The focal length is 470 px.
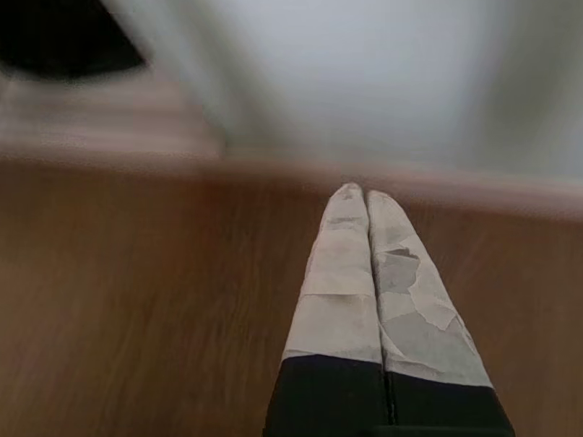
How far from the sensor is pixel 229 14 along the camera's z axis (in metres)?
0.519

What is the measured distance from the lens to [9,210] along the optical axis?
97.2cm

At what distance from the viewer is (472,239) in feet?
2.539

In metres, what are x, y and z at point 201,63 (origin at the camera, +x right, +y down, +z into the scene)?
(-0.115, -0.200, 0.612)

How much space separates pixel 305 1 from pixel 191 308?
0.545 m

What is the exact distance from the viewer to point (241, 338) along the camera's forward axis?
0.784m

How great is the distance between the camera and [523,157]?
0.633m

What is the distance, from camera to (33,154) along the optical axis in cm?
99.1

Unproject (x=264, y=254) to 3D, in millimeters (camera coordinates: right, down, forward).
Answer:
(-48, 65, 832)

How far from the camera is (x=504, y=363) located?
2.272ft

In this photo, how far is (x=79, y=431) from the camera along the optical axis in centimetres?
78.0

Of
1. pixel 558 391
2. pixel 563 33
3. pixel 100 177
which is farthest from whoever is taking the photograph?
pixel 100 177

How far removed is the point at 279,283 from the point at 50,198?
516mm

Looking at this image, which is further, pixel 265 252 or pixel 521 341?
pixel 265 252

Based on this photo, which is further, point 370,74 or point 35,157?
point 35,157

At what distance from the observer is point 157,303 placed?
83.6 cm

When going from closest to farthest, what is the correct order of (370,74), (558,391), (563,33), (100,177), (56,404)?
1. (563,33)
2. (370,74)
3. (558,391)
4. (56,404)
5. (100,177)

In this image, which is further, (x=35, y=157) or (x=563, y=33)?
(x=35, y=157)

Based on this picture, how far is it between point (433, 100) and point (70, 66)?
655 millimetres

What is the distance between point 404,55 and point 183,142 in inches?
18.66

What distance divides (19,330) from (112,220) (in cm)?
25.7

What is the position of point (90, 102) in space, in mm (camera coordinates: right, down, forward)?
(-393, -228, 938)

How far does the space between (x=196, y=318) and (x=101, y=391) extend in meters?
0.199
